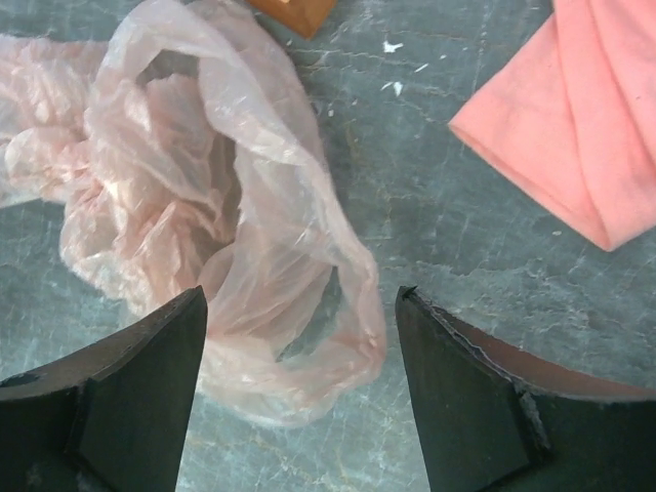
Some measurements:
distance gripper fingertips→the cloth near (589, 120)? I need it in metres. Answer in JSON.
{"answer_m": 0.192}
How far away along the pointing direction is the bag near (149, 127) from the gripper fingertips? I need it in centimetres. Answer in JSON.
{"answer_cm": 8.2}
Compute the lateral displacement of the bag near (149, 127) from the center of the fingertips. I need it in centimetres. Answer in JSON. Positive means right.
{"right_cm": -6.7}
